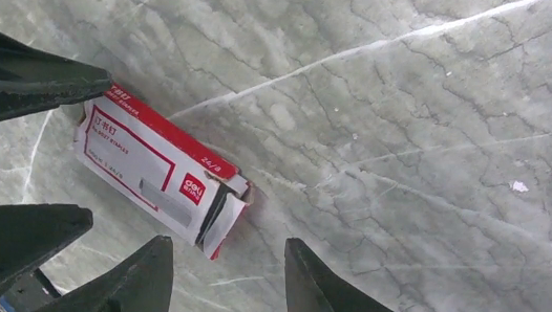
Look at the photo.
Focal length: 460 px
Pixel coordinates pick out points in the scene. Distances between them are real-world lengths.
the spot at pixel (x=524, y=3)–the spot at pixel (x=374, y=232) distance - 8.0 centimetres
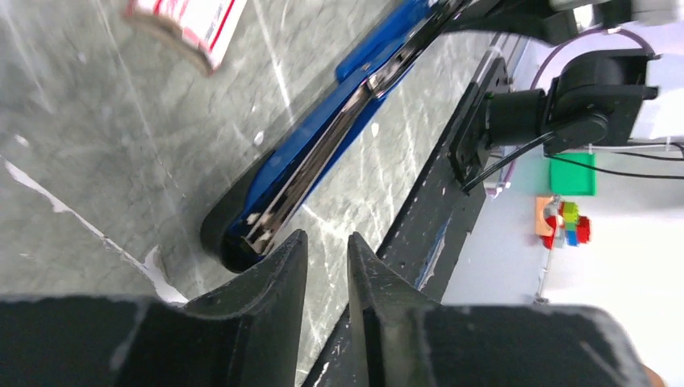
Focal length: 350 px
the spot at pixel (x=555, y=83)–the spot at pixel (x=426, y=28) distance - 19.0 centimetres
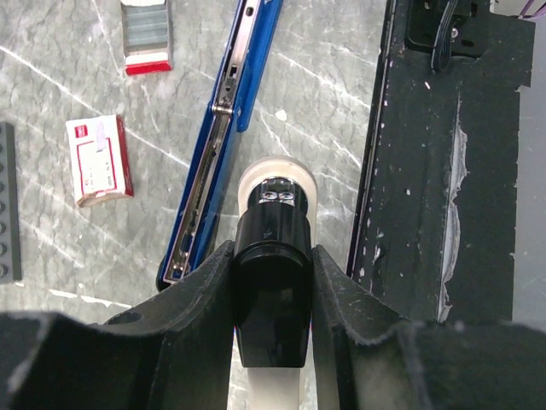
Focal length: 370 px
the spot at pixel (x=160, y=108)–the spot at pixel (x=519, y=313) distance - 32.3 centimetres
